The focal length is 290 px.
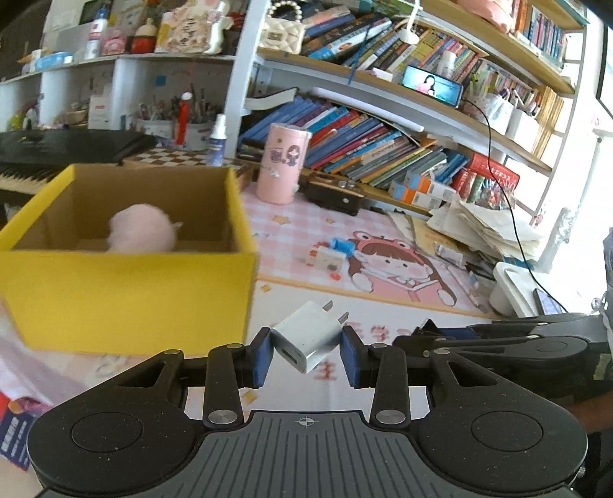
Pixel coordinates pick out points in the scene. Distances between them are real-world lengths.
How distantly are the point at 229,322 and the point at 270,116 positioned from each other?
2.018ft

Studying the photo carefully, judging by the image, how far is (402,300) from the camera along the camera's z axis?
16.22 inches

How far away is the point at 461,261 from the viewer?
575 mm

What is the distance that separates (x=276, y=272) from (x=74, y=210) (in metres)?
0.310

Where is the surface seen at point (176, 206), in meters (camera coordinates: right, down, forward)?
(-0.179, -0.079, 0.354)

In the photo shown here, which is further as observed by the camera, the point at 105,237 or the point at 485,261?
the point at 485,261

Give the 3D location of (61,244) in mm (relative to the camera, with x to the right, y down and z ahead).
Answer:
(-313, -25, 262)

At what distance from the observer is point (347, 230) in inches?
22.39

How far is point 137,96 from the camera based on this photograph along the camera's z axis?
69.7 centimetres

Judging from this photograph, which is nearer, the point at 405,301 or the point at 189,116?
the point at 405,301

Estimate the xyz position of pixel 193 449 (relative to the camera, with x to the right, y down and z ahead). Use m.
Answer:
(-0.024, 0.039, 0.048)

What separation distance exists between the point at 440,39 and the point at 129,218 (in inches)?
31.75

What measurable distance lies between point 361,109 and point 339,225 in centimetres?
32.6

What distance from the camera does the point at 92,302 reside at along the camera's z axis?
0.174 m

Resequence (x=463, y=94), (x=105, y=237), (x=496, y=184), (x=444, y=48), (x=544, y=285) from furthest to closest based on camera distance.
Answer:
1. (x=496, y=184)
2. (x=463, y=94)
3. (x=444, y=48)
4. (x=544, y=285)
5. (x=105, y=237)

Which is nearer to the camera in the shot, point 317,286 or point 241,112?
point 317,286

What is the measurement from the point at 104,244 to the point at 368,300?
15.26 inches

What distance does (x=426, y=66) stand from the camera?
56.6 centimetres

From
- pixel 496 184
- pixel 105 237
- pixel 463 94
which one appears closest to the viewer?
pixel 105 237

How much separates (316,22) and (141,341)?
73.4 cm

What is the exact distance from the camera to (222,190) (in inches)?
14.36

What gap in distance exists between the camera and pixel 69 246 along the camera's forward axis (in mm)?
288

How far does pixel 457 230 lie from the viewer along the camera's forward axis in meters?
0.644
